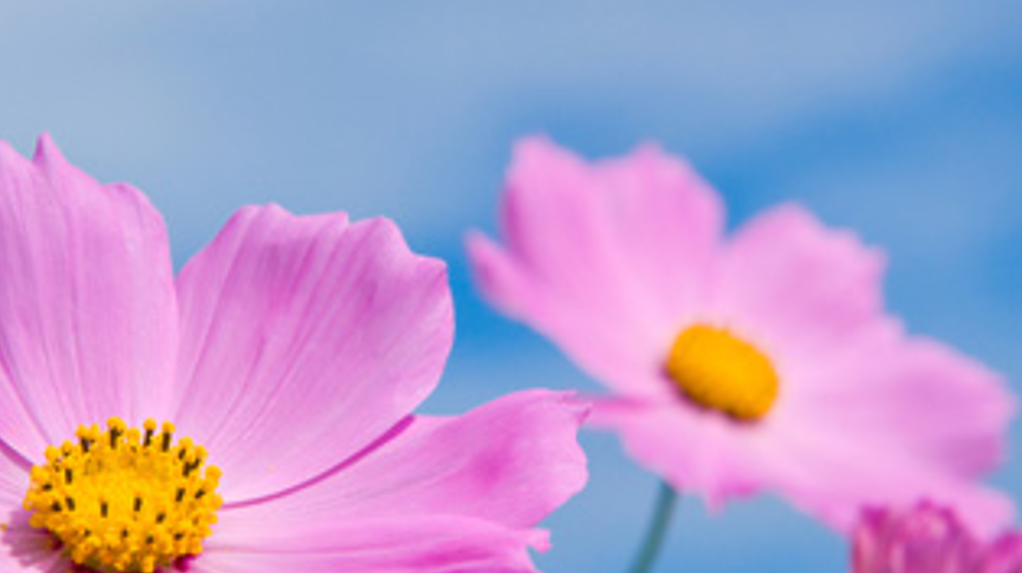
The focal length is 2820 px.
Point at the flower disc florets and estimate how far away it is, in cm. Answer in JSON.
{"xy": [125, 496], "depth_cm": 23.4}
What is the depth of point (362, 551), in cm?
23.0
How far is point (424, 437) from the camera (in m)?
0.237
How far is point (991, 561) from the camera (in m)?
0.302
